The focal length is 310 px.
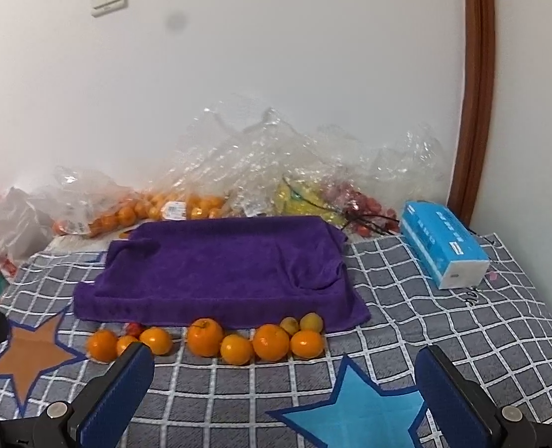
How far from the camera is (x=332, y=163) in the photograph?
51.1 cm

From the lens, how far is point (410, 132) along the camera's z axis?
622 millimetres

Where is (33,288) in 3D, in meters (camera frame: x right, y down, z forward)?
(-0.423, 0.097, 0.402)

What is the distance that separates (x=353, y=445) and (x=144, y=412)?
204mm

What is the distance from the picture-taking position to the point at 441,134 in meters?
0.624

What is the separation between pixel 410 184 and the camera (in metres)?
0.611

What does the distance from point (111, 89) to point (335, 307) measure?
2.026 feet

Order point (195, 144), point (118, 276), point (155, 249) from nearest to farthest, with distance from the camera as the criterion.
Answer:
point (118, 276), point (155, 249), point (195, 144)

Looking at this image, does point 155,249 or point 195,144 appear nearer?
point 155,249

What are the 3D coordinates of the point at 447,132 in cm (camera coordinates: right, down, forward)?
(39.9, -22.7, 62.0)

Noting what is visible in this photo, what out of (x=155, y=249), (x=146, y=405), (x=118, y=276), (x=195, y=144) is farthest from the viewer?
(x=195, y=144)

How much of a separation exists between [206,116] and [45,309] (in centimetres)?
42.8

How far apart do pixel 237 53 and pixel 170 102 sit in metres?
0.169

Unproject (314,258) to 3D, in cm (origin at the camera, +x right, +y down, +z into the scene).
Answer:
(5.8, 5.2, 45.5)

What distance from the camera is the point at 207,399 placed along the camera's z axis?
26.7 cm

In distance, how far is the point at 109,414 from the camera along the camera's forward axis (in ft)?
0.221

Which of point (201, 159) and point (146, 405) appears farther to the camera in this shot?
point (201, 159)

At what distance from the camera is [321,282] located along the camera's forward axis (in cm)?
39.5

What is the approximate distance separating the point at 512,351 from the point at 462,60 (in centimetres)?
61.5

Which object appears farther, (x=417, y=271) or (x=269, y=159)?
(x=269, y=159)

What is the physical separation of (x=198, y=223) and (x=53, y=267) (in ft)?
0.963

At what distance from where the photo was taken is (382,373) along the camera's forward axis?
0.283 m

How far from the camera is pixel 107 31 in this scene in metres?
0.492
